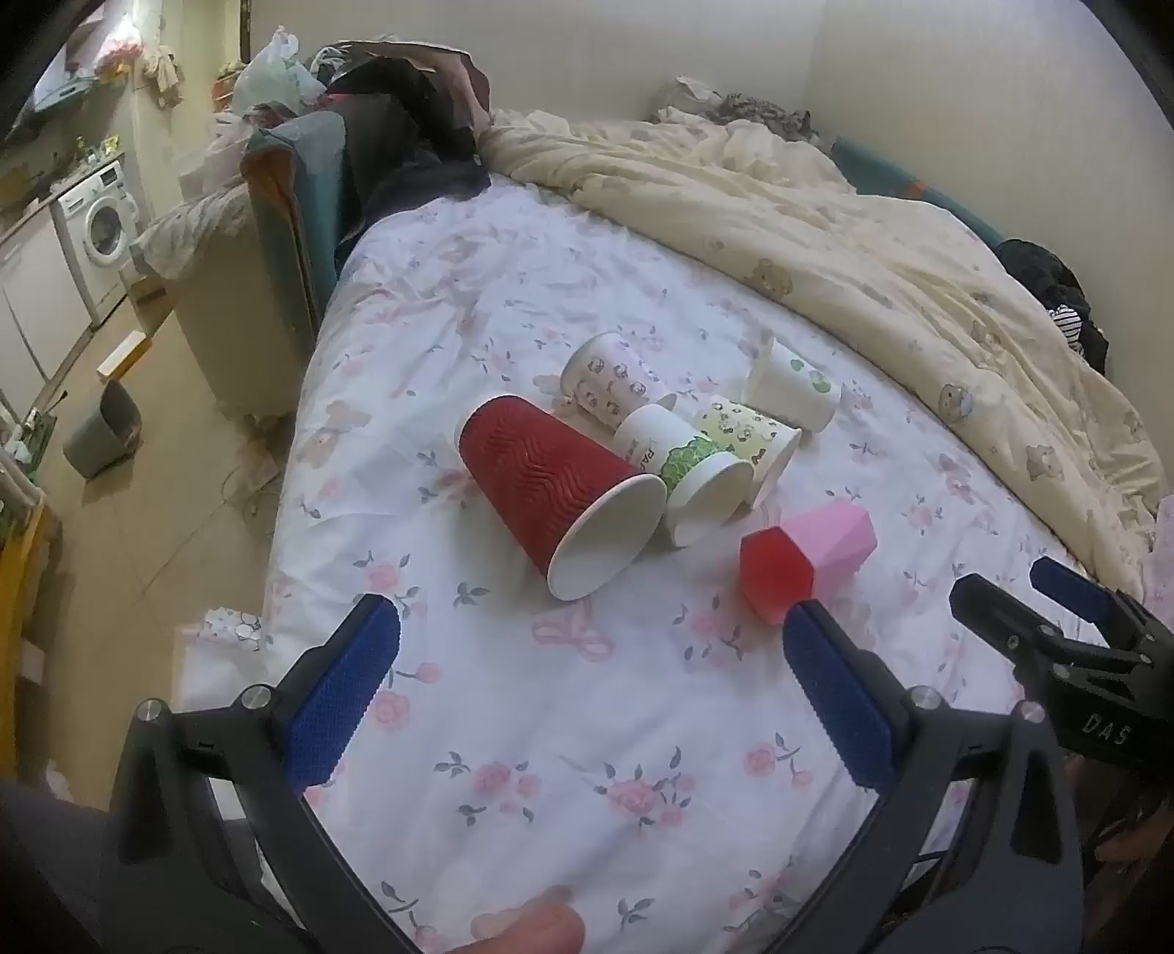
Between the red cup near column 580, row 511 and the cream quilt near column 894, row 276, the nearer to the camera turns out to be the red cup.
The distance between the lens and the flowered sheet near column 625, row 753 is 0.208 m.
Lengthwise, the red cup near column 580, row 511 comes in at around 0.133 m.
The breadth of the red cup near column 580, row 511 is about 0.070 m.
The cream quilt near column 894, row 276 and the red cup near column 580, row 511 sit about 0.684 m from each other.
